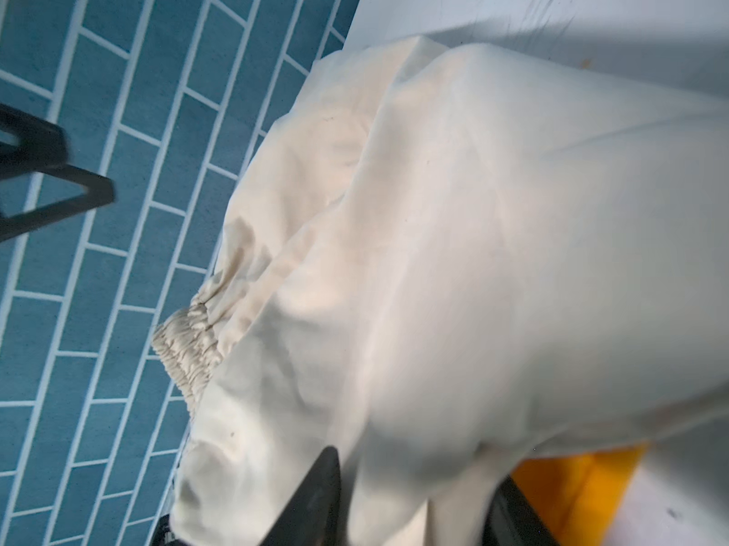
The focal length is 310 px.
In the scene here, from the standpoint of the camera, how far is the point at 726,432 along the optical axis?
84 mm

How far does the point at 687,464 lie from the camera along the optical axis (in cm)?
8.9

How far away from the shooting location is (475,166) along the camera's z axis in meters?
0.102

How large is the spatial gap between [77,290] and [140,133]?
185 mm

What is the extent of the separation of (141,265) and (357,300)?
1.291 ft

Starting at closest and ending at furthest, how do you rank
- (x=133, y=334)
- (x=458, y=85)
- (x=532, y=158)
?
(x=532, y=158) < (x=458, y=85) < (x=133, y=334)

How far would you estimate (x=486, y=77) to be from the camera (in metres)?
0.110

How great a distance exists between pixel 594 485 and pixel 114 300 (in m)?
0.503

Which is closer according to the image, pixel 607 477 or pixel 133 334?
pixel 607 477

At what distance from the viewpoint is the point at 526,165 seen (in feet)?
0.296

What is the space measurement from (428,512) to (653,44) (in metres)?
0.189

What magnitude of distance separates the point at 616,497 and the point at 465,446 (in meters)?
0.077

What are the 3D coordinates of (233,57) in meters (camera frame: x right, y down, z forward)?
(-0.145, -0.229, 0.376)

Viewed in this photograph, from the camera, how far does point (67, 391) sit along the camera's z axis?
42.9cm

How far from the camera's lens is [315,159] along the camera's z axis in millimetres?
206

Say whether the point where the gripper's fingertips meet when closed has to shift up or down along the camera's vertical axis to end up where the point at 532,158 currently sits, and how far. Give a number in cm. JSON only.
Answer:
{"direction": "up", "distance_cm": 8.6}

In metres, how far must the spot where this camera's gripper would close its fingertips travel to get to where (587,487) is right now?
0.081

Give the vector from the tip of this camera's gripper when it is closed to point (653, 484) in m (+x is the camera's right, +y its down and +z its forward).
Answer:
(0.091, 0.017, 0.002)

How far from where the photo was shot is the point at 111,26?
0.326 metres

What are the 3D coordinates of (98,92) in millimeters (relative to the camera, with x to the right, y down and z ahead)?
(-257, -166, 340)

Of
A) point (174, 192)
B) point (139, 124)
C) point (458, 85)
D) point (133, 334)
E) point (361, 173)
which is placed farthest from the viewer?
point (133, 334)

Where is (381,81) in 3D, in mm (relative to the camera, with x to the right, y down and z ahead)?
(11, -98, 172)

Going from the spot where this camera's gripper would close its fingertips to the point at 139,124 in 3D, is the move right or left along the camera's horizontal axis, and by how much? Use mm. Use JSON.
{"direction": "left", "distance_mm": 247}

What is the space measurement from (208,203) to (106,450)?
1.197 feet

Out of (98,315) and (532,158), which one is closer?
(532,158)

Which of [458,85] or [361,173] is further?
[361,173]

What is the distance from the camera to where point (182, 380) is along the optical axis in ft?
0.728
